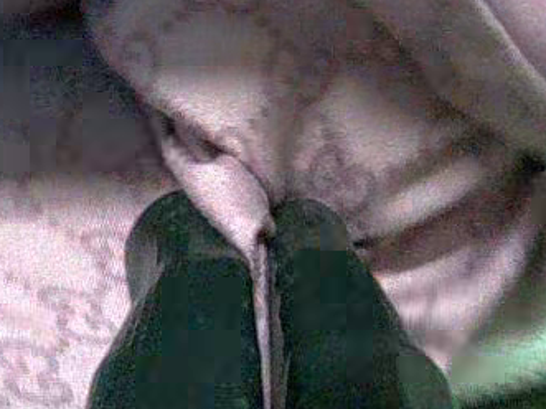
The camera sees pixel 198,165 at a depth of 9 cm.
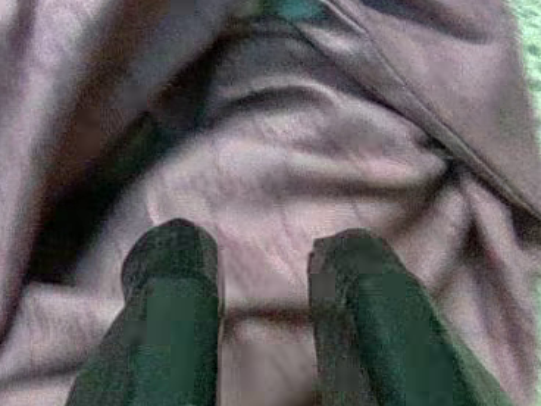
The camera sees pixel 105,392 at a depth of 6 cm.
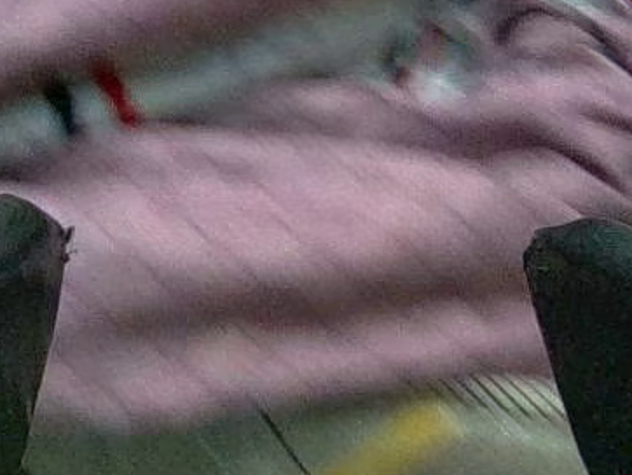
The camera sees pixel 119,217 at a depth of 17 cm.
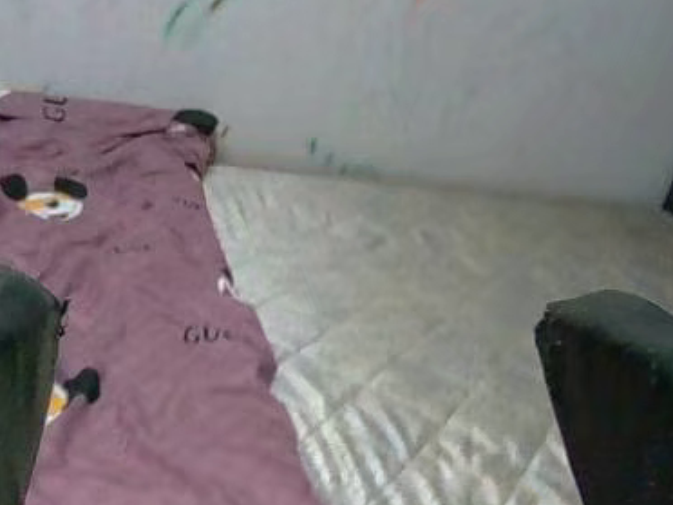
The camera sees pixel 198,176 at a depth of 129 cm.
